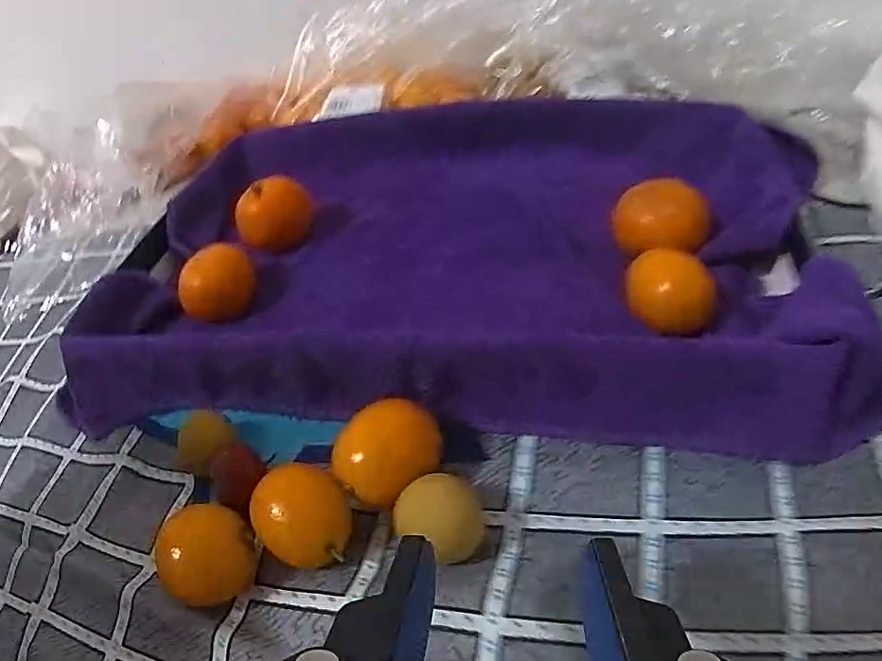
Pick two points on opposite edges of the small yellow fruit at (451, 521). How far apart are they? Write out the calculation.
Physical size ~ 2.8 cm
Edges: (405, 488), (482, 544)
Size in pixels = sqrt((482 - 405)**2 + (544 - 488)**2) = 95 px
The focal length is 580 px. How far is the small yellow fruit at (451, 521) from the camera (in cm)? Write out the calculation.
Depth = focal length * physical size / size in pixels = 580 * 2.8 / 95 = 17.1 cm
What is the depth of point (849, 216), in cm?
26.0
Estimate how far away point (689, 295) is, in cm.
19.8
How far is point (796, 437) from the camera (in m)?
0.173
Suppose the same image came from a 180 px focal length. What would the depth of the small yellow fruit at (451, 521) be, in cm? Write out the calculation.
Depth = focal length * physical size / size in pixels = 180 * 2.8 / 95 = 5.3 cm
